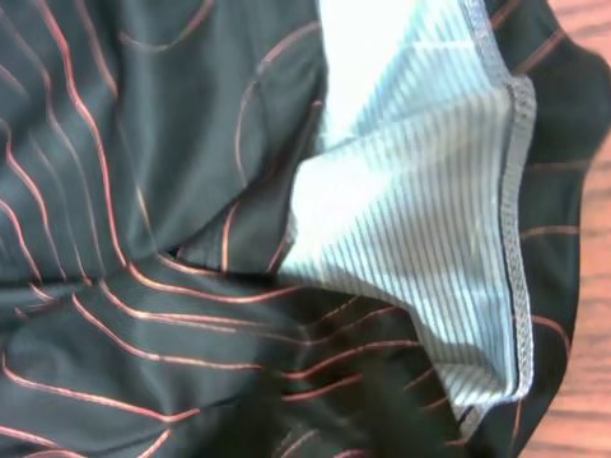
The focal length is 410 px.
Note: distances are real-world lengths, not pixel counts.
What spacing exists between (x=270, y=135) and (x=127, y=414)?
0.101 m

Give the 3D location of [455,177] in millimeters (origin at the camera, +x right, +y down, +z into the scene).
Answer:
(39, -13, 106)

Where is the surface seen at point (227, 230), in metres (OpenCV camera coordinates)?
(-0.023, 0.001, 0.123)

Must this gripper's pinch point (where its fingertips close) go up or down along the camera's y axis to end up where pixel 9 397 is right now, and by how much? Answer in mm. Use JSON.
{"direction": "down", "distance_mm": 22}

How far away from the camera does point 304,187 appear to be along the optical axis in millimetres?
118

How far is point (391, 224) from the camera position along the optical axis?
113mm

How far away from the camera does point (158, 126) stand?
0.397ft

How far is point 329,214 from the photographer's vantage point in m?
0.117

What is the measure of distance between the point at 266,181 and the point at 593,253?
0.302 ft

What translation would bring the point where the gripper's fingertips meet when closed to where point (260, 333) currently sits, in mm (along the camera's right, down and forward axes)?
(-16, -2, 32)

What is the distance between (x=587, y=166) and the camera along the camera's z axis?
4.06 inches

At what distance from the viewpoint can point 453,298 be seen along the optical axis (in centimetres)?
11.4

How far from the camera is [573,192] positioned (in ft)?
0.342

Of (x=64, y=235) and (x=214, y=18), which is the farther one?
(x=64, y=235)

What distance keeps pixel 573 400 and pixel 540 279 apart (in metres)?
0.042

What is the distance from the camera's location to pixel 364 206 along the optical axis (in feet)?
0.373

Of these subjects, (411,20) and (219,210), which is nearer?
(411,20)

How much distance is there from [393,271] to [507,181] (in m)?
0.038

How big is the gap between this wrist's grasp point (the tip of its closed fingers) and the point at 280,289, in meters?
0.036

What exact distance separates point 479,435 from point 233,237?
0.090 m

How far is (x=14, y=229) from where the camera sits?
0.458 ft

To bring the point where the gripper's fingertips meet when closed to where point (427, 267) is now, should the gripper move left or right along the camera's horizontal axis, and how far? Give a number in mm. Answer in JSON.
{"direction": "right", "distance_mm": 31}

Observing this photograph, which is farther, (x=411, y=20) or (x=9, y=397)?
(x=9, y=397)

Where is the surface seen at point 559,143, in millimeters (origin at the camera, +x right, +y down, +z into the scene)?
(64, -22, 101)

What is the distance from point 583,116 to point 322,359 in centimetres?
9.6
